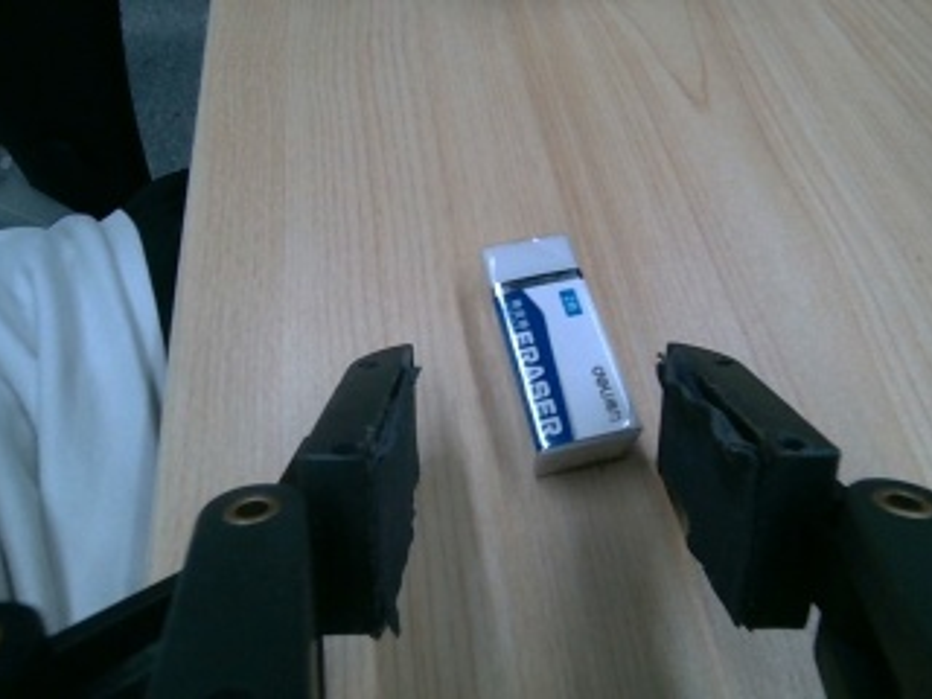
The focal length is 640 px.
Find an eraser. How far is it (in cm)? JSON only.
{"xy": [560, 356], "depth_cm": 10.6}
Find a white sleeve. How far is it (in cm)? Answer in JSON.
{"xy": [4, 423], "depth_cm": 16.6}
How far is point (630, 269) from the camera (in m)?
0.131
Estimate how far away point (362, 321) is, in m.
0.124
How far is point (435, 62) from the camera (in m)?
0.167
